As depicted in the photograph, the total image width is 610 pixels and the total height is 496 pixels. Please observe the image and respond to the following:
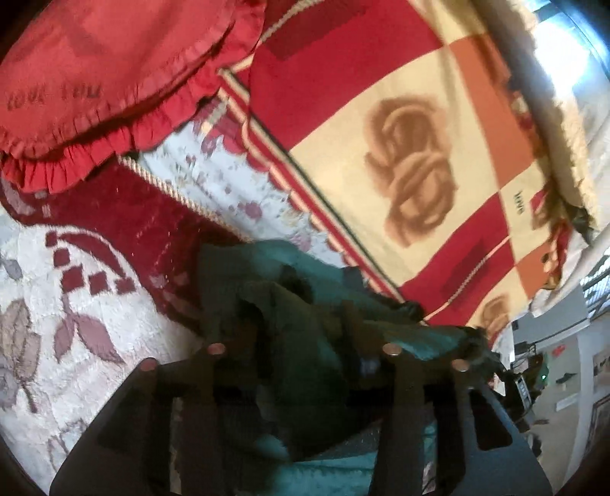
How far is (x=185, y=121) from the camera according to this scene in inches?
8.40

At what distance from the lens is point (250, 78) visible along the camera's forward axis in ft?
0.658

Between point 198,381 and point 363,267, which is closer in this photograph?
point 198,381

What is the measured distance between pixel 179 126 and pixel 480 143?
1.357 ft

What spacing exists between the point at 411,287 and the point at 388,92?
304 millimetres

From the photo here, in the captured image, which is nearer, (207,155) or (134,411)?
(134,411)

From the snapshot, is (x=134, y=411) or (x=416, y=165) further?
(x=416, y=165)

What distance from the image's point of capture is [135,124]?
185mm

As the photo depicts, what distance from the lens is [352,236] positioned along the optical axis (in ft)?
1.015

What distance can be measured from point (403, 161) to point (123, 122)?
13.58 inches

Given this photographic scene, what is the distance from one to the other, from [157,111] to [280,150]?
151 millimetres

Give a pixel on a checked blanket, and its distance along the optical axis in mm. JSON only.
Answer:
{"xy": [381, 115], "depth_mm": 243}

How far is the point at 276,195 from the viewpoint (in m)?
0.271

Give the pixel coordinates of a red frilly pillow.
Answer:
(114, 76)

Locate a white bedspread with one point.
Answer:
(46, 305)

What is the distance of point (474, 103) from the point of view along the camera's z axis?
21.8 centimetres

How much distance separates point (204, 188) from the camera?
10.08 inches

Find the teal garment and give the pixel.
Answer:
(305, 305)

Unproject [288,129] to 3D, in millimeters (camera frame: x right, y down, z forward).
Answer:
(-15, -133, 233)

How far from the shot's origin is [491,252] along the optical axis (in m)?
0.379

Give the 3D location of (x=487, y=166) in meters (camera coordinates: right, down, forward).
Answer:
(0.301, -0.136, 0.275)
